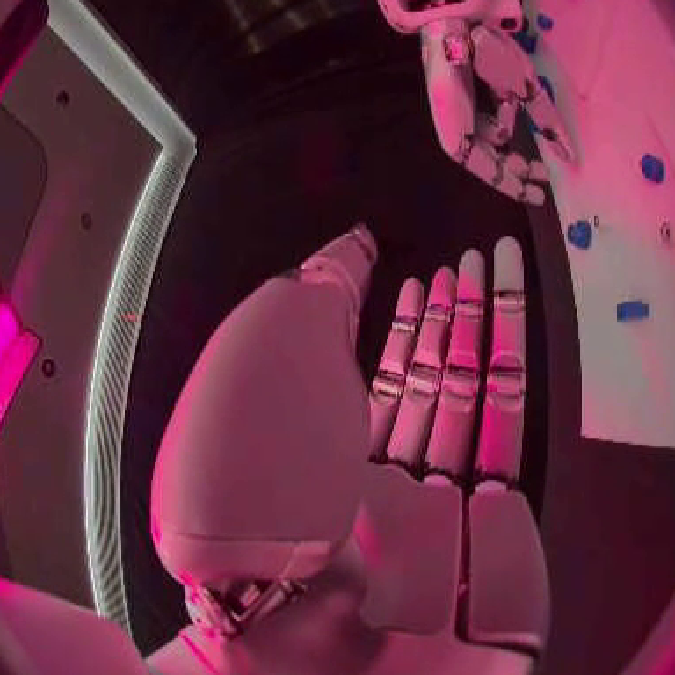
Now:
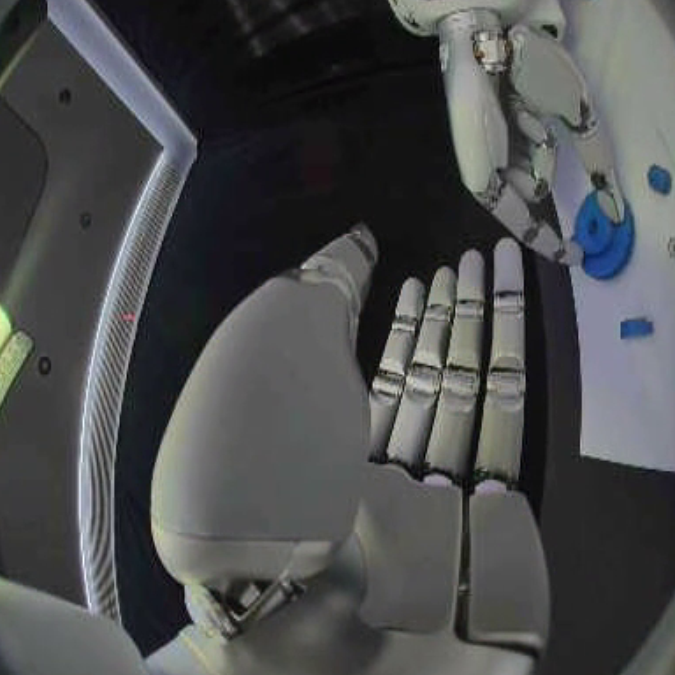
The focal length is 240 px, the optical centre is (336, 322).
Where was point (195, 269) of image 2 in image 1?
[197, 268]
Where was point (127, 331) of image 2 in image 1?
[131, 330]
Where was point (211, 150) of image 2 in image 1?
[210, 148]
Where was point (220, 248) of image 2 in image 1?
[221, 246]
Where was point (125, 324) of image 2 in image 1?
[129, 323]
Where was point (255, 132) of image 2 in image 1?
[254, 130]
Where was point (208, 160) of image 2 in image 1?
[207, 159]
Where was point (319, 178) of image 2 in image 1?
[319, 174]
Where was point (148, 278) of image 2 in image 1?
[149, 278]
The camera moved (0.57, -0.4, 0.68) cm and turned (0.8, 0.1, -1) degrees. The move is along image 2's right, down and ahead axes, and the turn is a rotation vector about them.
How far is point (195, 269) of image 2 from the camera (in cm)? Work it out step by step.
Match in image 1: (197, 268)
Lens distortion: too large to triangulate
Depth ~ 93.7 cm
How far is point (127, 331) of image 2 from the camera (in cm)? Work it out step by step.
Match in image 1: (131, 330)
Lens distortion: too large to triangulate
Depth ~ 93.4 cm
